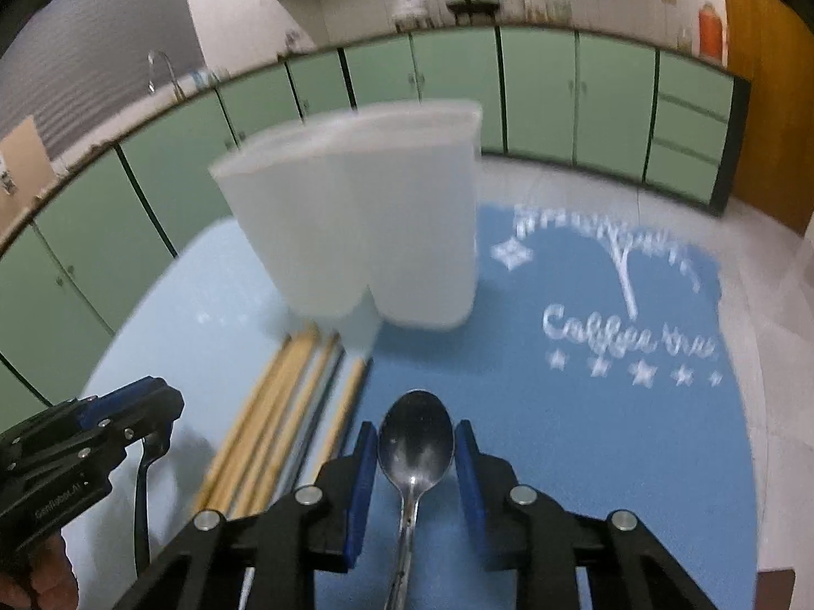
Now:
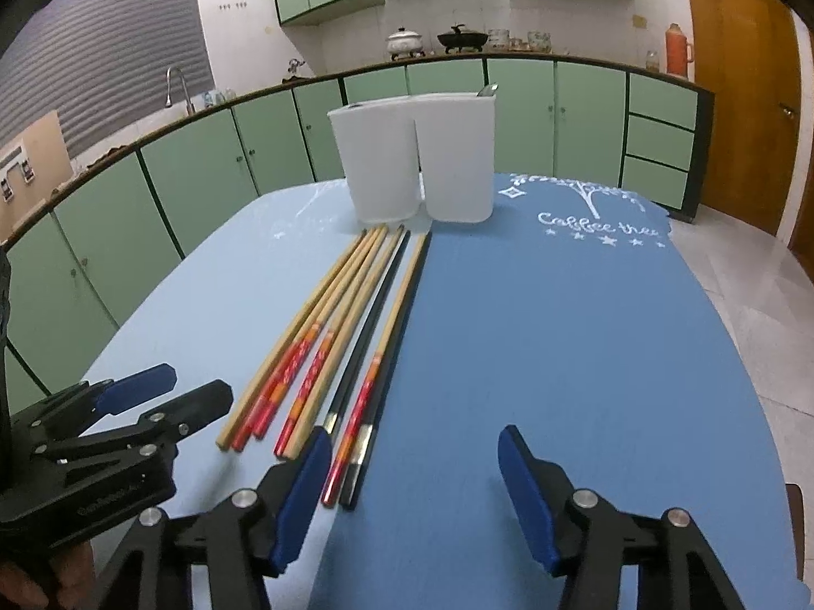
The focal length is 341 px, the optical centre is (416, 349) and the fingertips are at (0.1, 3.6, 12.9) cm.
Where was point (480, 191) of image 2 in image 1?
[450, 277]
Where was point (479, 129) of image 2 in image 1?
[442, 184]
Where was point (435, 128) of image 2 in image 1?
[376, 187]
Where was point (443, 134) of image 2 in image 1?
[388, 195]
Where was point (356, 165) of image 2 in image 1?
[268, 240]
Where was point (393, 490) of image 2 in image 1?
out of view
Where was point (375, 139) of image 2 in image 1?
[291, 203]
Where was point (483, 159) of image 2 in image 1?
[453, 228]
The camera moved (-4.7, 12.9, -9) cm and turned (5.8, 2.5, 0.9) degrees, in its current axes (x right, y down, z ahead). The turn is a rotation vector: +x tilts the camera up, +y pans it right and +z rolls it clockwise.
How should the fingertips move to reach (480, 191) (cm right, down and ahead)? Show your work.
Same point in image 1: (450, 277)
Lens distortion: too large to triangulate
Depth by eye ~ 28.4 cm
Right of the camera ~ 5.9 cm
Down from the camera ~ -14.4 cm
From the fingertips = (right, down, depth) - fingertips = (5.9, -14.4, 28.4) - (0.1, 3.6, 12.9) = (5.8, -18.0, 15.5) cm
Between the fingers? no
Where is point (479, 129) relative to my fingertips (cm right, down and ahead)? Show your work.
Same point in image 1: (442, 184)
Lens distortion: too large to triangulate
Depth by eye ~ 23.8 cm
Right of the camera ~ 5.3 cm
Down from the camera ~ -18.4 cm
From the fingertips = (right, down, depth) - fingertips = (5.3, -18.4, 23.8) - (0.1, 3.6, 12.9) = (5.2, -22.0, 10.9) cm
Between the fingers? no
